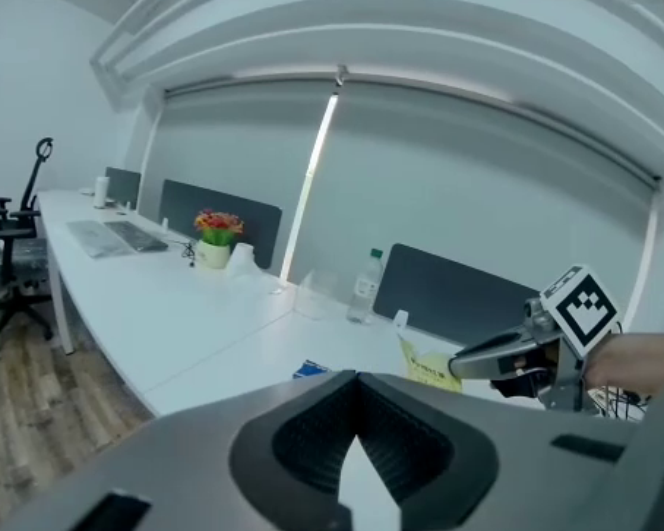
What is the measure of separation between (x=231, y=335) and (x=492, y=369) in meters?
0.431

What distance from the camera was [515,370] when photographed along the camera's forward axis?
0.586 feet

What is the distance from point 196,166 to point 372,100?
1213 millimetres

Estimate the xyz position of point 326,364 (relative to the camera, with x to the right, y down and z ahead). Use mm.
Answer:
(-12, 190, 403)

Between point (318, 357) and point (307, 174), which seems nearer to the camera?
point (318, 357)

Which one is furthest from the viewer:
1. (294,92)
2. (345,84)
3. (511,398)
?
(294,92)

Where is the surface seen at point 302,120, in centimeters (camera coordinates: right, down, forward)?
(-17.0, -76.0, 104.6)

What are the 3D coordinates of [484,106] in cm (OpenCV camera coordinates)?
(66.8, -72.6, 72.7)

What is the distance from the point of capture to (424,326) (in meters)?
0.631

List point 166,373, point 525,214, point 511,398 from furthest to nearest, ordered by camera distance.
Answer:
point 525,214 > point 511,398 > point 166,373

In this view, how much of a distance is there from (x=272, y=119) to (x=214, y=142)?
474 mm

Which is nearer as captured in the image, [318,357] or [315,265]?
[318,357]

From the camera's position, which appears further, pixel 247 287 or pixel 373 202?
pixel 373 202

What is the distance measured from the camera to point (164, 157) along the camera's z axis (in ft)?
4.949

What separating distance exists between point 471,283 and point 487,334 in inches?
6.91

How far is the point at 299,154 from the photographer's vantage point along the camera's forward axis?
1.064m

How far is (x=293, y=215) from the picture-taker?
1102 mm

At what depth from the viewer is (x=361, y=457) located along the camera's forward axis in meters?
0.225

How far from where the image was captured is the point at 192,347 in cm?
33.9

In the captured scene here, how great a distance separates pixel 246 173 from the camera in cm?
119.2

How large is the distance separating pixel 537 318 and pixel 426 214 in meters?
0.762

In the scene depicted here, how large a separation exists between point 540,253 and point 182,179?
7.153ft

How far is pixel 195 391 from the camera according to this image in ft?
0.848
